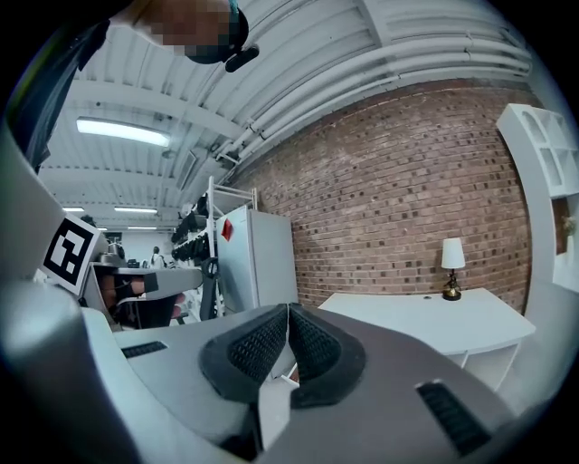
* **farther target (the point at (400, 235), the point at (259, 169)):** the point at (259, 169)
* **the point at (189, 130) vs the point at (388, 265) closest:** the point at (388, 265)
* **lens-to-point at (256, 112) distance:** 141 centimetres
* **depth reading for the point at (282, 134):** 149 centimetres
* **viewer distance to the point at (219, 291):** 121 centimetres
